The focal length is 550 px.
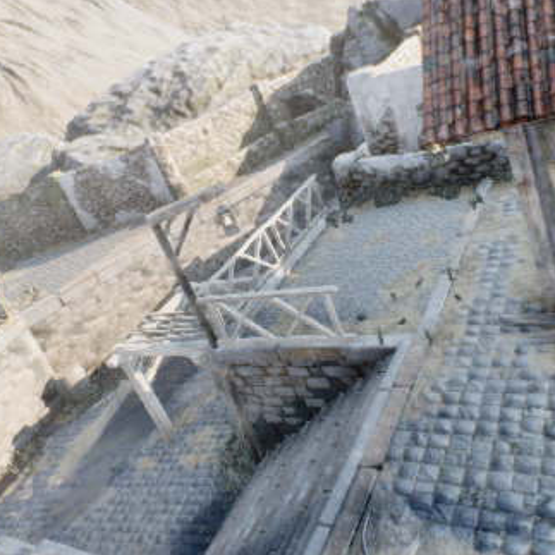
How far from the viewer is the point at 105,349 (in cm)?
1988

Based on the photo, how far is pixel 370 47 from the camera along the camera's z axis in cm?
2296

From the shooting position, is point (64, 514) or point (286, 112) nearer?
point (64, 514)

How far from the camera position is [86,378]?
18.7 metres

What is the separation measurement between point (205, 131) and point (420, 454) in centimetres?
2043

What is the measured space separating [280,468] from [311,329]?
2.57m

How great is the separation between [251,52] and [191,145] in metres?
12.0

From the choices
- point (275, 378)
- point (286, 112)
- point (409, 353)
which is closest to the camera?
point (409, 353)

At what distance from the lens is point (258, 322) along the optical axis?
1137 centimetres

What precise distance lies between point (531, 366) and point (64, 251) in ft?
72.4

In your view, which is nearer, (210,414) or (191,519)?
(191,519)

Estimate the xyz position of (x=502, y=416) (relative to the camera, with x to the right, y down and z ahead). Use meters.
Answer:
(2.68, 1.65, 6.80)

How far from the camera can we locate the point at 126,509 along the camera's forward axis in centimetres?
1298

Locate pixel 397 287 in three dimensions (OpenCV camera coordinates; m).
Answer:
(2.23, 0.17, 10.45)

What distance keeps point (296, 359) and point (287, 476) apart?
1.97 meters

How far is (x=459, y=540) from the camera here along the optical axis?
18.5 ft

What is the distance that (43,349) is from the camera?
734 inches

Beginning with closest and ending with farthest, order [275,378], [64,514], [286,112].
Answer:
[275,378], [64,514], [286,112]

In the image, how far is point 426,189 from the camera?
47.0ft

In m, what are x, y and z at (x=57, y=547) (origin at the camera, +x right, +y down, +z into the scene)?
(-3.09, 3.75, 7.70)

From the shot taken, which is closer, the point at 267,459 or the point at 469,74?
the point at 469,74

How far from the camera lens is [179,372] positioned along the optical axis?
17.8m

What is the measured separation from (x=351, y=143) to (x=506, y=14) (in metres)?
16.2
